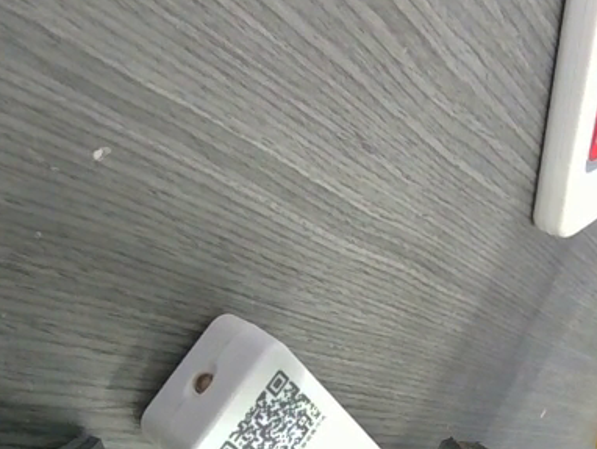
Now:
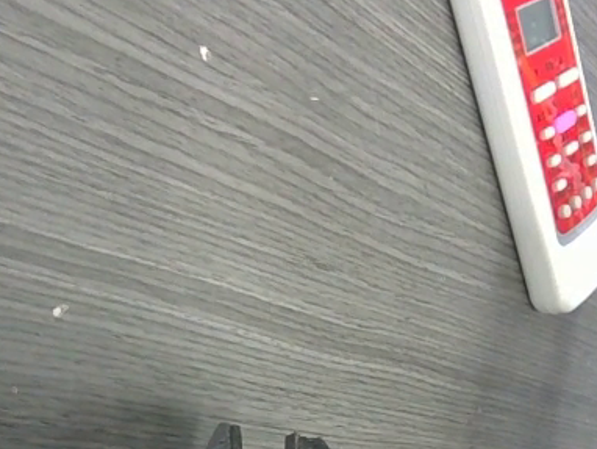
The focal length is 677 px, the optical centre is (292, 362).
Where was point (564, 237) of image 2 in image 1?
[591, 163]
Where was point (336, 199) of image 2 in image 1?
[403, 75]
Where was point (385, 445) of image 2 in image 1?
[366, 335]
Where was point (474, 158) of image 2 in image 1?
[540, 54]
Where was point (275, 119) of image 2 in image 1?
out of view
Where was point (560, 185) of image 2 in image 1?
out of view
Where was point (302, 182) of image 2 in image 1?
[377, 48]
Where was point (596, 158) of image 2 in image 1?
out of view
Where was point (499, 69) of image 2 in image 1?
out of view
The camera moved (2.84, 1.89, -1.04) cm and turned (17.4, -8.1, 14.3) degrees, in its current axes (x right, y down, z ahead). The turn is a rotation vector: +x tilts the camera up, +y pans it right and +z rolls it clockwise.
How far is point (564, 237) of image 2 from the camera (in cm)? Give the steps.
Match in image 1: (591, 163)
Lens distortion: small
With the camera's turn undone = (591, 163) rotated by (-17.4, 8.1, -14.3) degrees = (656, 287)
Disparity in x = 656 - 564 = 92 px
Pixels from centre = 656 - 292 = 364 px
Depth = (focal length * move right - pixels from centre * move ahead) / disparity = (677 * 2.84 - 364 * (-1.04)) / 92 = (1922.68 - (-378.56)) / 92 = 2301.24 / 92 = 25.0 cm
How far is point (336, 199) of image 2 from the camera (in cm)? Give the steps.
Match in image 1: (403, 75)
Lens distortion: small
With the camera's turn undone = (403, 75) rotated by (-17.4, 8.1, -14.3) degrees = (444, 262)
Disparity in x = 444 - 336 = 108 px
Pixels from centre = 444 - 292 = 152 px
Depth = (focal length * move right - pixels from centre * move ahead) / disparity = (677 * 2.84 - 152 * (-1.04)) / 108 = (1922.68 - (-158.08)) / 108 = 2080.76 / 108 = 19.3 cm
